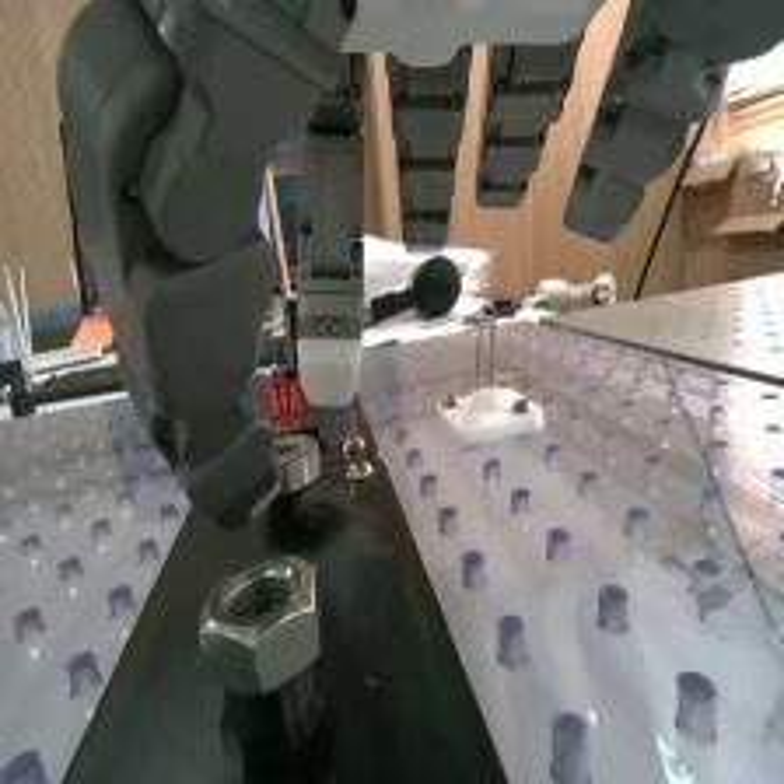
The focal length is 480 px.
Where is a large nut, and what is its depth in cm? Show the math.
Pixel: (264, 624)
Opposite edges: (200, 630), (315, 624)
Apparent span = √((315 − 200)² + (630 − 624)²) = 115 px
Physical span ≈ 1.8 cm
Depth = focal length × physical span / apparent span = 480 × 1.8 / 115 = 7.5 cm
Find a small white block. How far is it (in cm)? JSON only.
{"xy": [491, 414], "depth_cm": 20.6}
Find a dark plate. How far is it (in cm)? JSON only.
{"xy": [376, 656], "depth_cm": 9.1}
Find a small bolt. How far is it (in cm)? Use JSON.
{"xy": [358, 460], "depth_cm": 17.7}
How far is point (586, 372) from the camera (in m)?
0.268
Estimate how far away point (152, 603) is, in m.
0.116
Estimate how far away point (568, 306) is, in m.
2.599
